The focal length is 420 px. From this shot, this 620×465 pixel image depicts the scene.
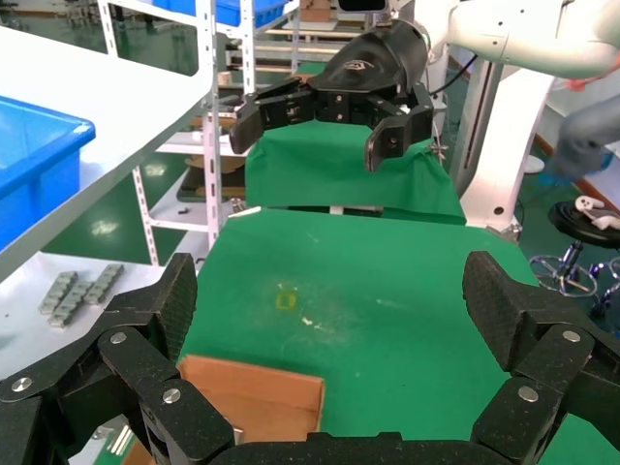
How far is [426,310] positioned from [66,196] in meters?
0.545

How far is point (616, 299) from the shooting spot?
6.160 feet

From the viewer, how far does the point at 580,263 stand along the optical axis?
230.3cm

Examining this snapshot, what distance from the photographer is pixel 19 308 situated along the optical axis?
0.815m

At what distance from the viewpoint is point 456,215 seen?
1.367m

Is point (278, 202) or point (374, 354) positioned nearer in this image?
point (374, 354)

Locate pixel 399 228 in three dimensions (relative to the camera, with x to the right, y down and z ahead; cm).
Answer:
(19.0, -0.9, 90.4)

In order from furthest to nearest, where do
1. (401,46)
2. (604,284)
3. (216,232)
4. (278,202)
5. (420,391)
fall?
(604,284) → (278,202) → (216,232) → (420,391) → (401,46)

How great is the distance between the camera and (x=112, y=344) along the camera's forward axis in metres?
0.102

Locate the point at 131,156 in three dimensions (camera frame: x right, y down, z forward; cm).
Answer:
(-20.4, -8.7, 47.5)

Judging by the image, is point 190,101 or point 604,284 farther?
point 604,284

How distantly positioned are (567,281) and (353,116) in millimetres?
2103

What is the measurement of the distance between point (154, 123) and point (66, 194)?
0.730ft

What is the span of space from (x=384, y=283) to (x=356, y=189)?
0.748m

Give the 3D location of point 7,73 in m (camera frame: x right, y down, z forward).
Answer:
(-0.445, -0.234, 0.605)

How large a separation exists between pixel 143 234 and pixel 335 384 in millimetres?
1984

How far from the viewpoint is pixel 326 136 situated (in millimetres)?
1414

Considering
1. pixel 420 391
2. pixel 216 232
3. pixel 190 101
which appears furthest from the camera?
pixel 216 232

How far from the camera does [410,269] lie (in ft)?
2.572

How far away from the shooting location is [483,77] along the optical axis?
5.716 ft

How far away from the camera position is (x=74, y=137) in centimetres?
36.8

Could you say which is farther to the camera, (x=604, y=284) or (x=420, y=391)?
(x=604, y=284)

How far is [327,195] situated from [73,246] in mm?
1507
